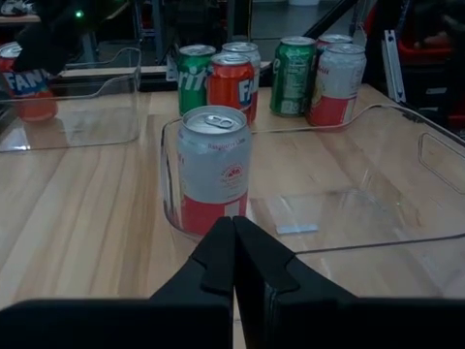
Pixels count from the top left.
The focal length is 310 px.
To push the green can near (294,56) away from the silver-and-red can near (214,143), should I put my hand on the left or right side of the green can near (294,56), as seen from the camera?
left

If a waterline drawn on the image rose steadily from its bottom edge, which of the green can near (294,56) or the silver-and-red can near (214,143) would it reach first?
the silver-and-red can

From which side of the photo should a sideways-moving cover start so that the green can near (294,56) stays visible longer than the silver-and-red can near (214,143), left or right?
left

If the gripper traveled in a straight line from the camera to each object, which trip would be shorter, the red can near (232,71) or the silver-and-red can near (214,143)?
the silver-and-red can

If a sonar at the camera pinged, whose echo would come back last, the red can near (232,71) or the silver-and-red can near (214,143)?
the red can

